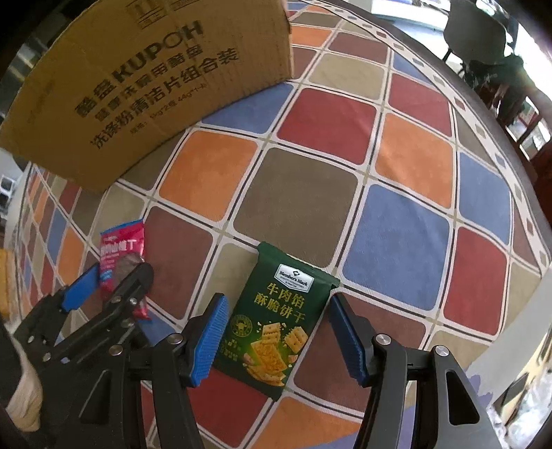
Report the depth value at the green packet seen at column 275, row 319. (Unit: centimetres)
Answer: roughly 11.1 centimetres
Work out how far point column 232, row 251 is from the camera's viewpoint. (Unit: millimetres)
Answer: roughly 137 millimetres
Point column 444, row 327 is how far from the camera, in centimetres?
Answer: roughly 9.7 centimetres
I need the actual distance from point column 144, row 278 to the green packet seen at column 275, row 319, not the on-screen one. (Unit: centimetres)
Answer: roughly 9.7 centimetres
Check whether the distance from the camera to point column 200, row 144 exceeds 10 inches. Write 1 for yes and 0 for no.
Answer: 0
